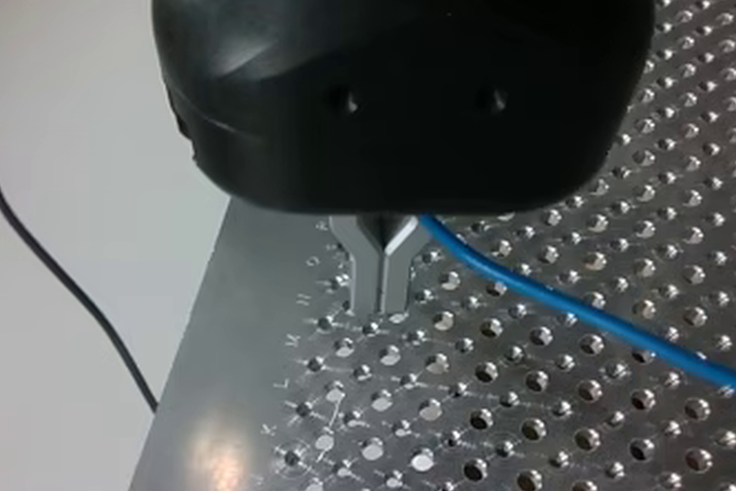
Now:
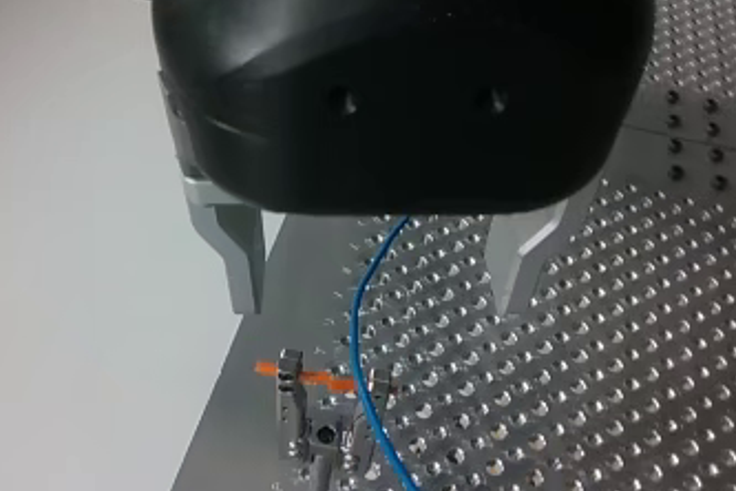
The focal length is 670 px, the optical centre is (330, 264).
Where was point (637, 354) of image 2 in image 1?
[713, 56]
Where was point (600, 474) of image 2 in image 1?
[673, 175]
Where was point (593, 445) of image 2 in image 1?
[665, 149]
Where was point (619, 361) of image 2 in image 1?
[692, 65]
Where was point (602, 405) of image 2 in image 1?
[673, 110]
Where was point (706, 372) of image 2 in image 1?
out of view
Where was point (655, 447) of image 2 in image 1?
out of view
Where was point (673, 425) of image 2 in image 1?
out of view
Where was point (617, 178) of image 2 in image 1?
out of view
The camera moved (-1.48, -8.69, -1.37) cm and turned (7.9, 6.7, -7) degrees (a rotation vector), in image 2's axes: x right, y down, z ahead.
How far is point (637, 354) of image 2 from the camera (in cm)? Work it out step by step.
Same point in image 1: (713, 56)
Lens distortion: small
Without the rotation = (713, 56) rotated by (-7.9, -6.7, 7) degrees = (622, 202)
Shift in y = 202 - 354 = -152 px
Pixels from centre = 202 - 264 = -62 px
Depth = (focal length * move down - pixels from centre * move ahead) / shift = (670 * (-8.69) - (-62) * (-1.37)) / (-152) = (-5822.3 - 84.94) / (-152) = -5907.24 / (-152) = 38.9 cm
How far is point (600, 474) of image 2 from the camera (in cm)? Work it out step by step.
Same point in image 1: (673, 175)
Lens distortion: small
Without the rotation = (673, 175) rotated by (-7.9, -6.7, 7) degrees = (580, 305)
Shift in y = 305 - 474 = -169 px
Pixels from centre = 305 - 264 = 41 px
Depth = (focal length * move down - pixels from centre * move ahead) / shift = (670 * (-8.69) - 41 * (-1.37)) / (-169) = (-5822.3 - (-56.17)) / (-169) = -5766.13 / (-169) = 34.1 cm
